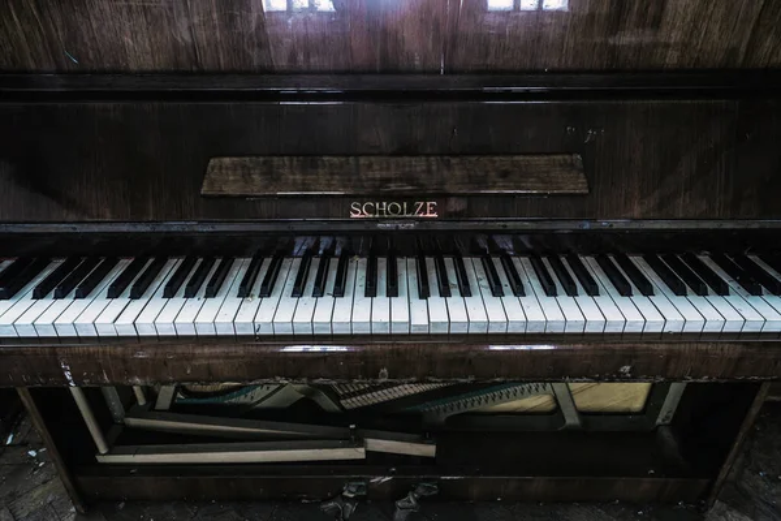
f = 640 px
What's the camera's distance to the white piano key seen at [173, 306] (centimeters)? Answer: 81.1cm
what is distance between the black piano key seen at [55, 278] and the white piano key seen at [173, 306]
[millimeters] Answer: 178mm
